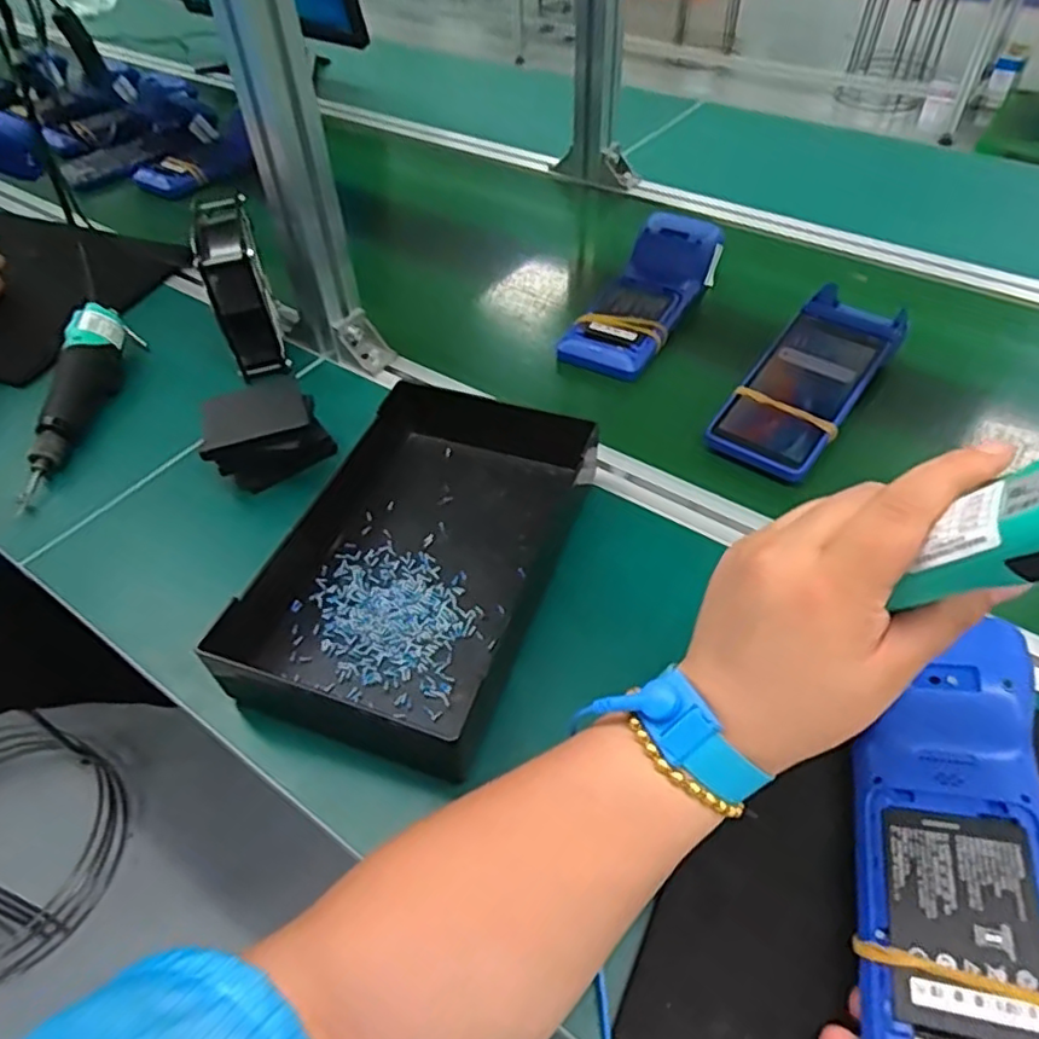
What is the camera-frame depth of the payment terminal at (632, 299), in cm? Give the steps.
Opposite edges: (702, 220), (593, 372)
Physical size across the line of sight ≈ 17.7 cm
Apparent size = √((702 − 593)² + (372 − 220)²) = 187 px
Focal length ≈ 730 px
Depth = focal length × physical size ÷ apparent size = 730 × 17.7 ÷ 187 = 69.1 cm
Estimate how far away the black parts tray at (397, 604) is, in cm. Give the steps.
Opposite edges: (473, 395), (325, 736)
Physical size across the line of sight ≈ 24.4 cm
Apparent size = √((473 − 325)² + (736 − 395)²) = 372 px
Depth = focal length × physical size ÷ apparent size = 730 × 24.4 ÷ 372 = 47.9 cm
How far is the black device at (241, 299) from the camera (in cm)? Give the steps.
Opposite edges: (210, 201), (262, 376)
Physical size across the line of sight ≈ 16.4 cm
Apparent size = √((262 − 210)² + (376 − 201)²) = 183 px
Depth = focal length × physical size ÷ apparent size = 730 × 16.4 ÷ 183 = 65.4 cm
